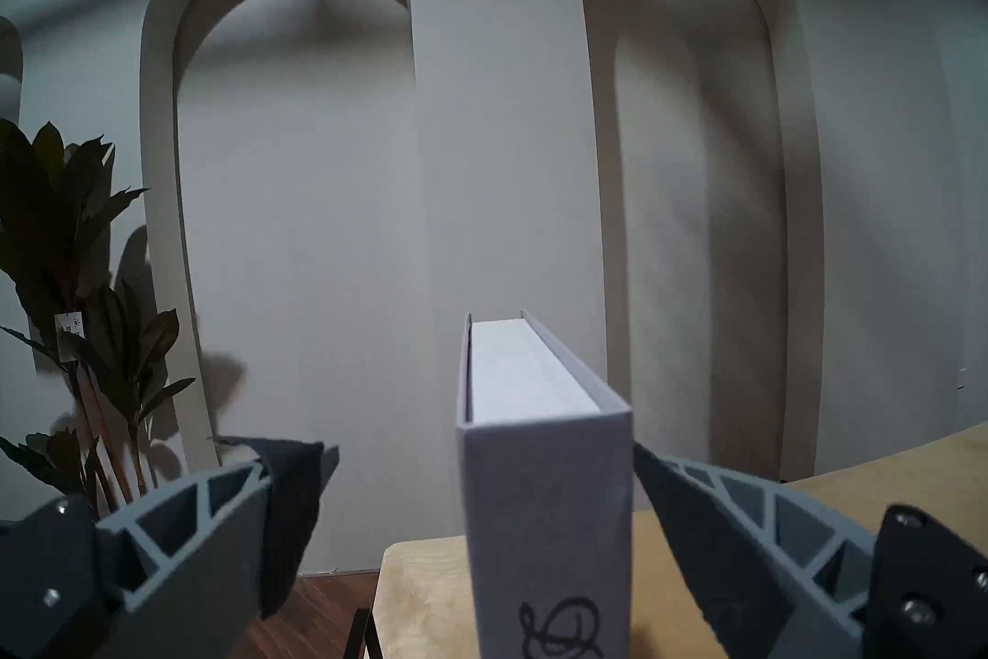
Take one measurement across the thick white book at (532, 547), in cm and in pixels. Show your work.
Real size ≈ 2.9 cm
Endpoints: (468, 547), (630, 547)
Size in the image = 630 - 468 = 162 px
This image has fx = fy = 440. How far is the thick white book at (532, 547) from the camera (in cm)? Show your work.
Depth = focal length × real size / size in the image = 440 × 2.9 / 162 = 7.9 cm
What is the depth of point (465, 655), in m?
0.332
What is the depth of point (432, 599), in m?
0.402
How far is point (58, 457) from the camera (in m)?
0.910
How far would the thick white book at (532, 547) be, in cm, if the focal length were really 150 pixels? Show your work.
Depth = focal length × real size / size in the image = 150 × 2.9 / 162 = 2.7 cm
